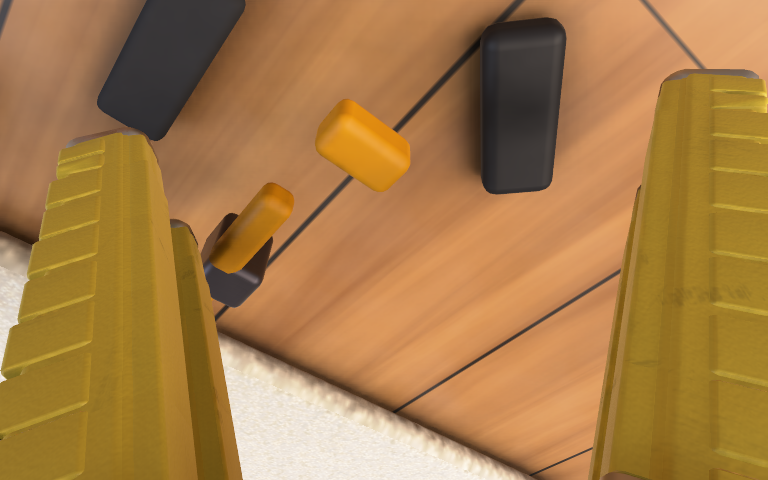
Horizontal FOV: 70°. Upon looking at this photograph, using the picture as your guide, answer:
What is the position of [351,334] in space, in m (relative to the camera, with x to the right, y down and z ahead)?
(-0.016, 0.047, 0.271)

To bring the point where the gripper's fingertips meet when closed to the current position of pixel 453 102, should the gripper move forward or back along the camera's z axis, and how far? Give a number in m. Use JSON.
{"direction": "forward", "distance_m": 0.040}

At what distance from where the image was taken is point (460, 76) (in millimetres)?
180

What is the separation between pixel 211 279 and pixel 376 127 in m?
0.073

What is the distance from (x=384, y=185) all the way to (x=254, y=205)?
38mm

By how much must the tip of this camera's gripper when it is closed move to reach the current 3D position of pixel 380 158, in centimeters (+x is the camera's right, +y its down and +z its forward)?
(-0.5, -0.1, -1.8)

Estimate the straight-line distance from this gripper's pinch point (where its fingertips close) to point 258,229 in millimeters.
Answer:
42

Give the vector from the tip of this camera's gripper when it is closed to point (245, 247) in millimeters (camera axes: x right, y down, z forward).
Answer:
(-44, 20, 10)

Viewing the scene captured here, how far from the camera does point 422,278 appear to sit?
0.799ft

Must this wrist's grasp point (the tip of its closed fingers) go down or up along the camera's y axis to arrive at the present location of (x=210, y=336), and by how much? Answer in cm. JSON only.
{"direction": "down", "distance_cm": 4.1}

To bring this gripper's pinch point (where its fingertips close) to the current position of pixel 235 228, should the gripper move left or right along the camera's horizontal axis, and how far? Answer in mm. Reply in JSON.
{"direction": "left", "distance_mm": 46}

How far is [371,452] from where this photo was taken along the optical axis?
310mm

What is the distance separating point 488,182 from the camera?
192 millimetres

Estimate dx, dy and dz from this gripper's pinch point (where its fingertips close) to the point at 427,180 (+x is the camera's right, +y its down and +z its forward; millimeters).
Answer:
(12, -4, 62)

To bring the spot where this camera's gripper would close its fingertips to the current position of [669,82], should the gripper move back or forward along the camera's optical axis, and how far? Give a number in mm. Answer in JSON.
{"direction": "back", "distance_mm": 24}

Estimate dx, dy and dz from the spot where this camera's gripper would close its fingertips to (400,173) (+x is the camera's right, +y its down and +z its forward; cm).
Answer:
(0.0, 0.2, -1.5)

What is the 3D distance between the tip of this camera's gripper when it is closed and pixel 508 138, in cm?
5.2

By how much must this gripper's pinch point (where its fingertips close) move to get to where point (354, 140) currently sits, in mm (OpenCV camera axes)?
(-11, -4, -21)

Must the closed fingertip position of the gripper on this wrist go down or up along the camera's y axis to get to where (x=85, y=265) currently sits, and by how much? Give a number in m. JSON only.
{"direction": "down", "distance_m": 0.023}
